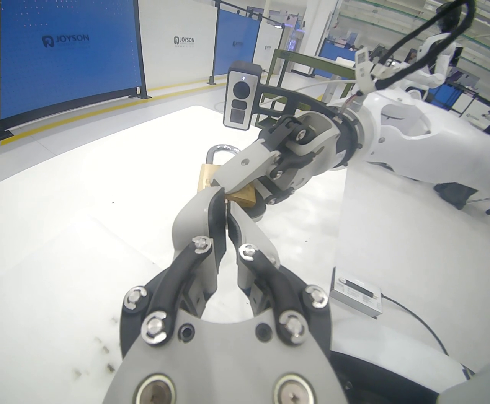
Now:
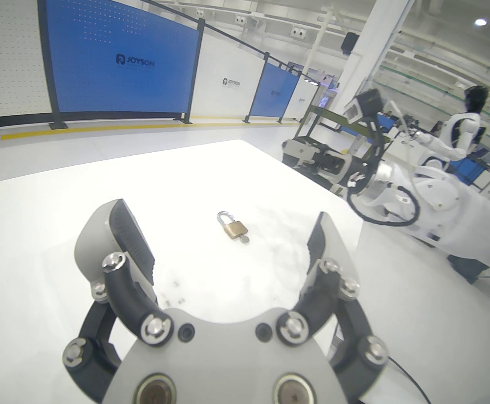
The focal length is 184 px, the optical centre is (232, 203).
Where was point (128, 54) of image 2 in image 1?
[55, 33]
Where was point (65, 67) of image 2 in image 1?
out of view
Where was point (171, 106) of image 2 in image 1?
[122, 82]
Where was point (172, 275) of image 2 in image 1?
[112, 306]
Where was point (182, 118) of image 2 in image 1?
[138, 94]
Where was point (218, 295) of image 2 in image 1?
hidden
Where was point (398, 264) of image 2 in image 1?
[387, 204]
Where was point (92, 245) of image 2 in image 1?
moved
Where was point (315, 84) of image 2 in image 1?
[279, 27]
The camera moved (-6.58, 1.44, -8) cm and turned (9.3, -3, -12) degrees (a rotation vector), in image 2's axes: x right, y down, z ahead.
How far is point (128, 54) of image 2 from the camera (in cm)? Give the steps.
Match in image 1: (55, 33)
Lens distortion: too large to triangulate
Depth ≈ 158.4 cm
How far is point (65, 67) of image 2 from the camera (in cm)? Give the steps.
Match in image 1: out of view, so can't triangulate
Depth ≈ 132.5 cm
